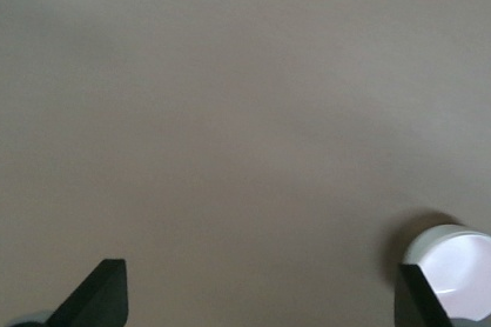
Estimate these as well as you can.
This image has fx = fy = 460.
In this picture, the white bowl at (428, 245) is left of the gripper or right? Right
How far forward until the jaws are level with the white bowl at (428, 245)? 35.1 cm
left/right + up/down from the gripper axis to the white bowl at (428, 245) Right 16.9 cm, then down 11.7 cm
